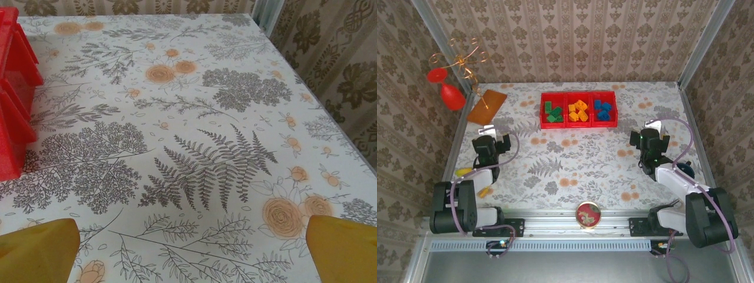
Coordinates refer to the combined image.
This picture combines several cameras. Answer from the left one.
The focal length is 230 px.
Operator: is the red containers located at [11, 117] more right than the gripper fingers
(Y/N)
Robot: N
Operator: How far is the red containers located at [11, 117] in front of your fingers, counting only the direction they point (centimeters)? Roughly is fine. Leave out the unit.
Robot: 12
